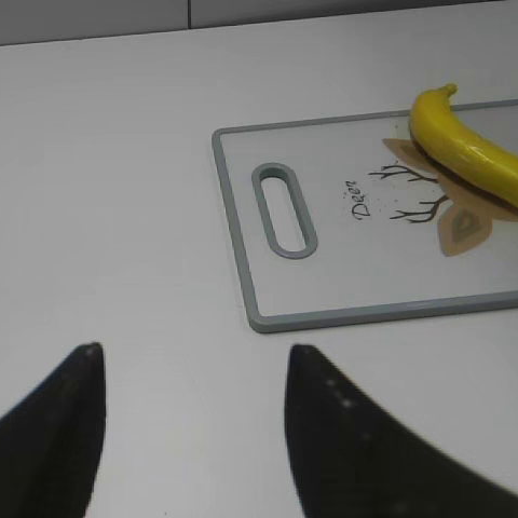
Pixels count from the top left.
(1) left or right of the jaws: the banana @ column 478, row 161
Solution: right
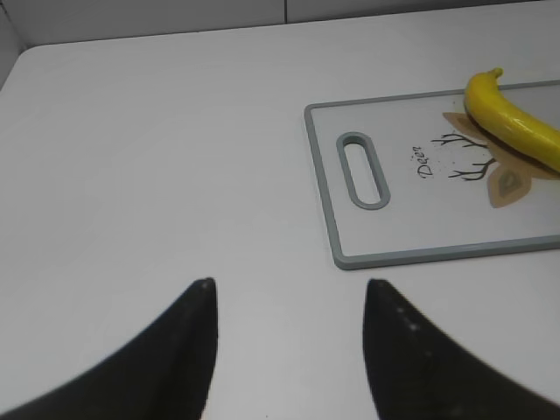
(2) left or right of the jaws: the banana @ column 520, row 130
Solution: right
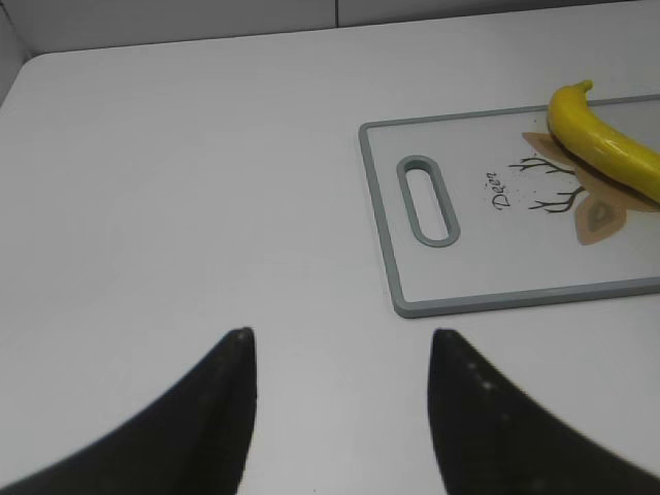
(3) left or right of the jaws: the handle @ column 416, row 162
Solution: right
